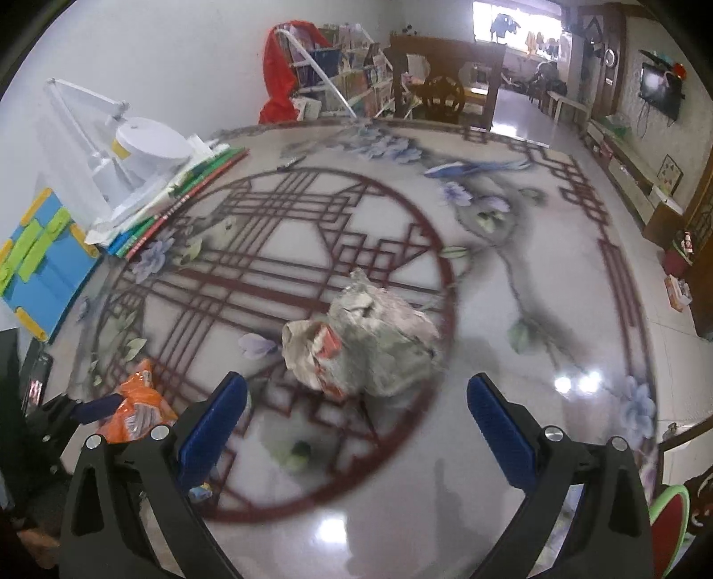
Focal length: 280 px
[request] Point to a crumpled newspaper wad. Format: JSON
[reply] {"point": [366, 339]}
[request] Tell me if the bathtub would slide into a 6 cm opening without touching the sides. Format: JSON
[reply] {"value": null}
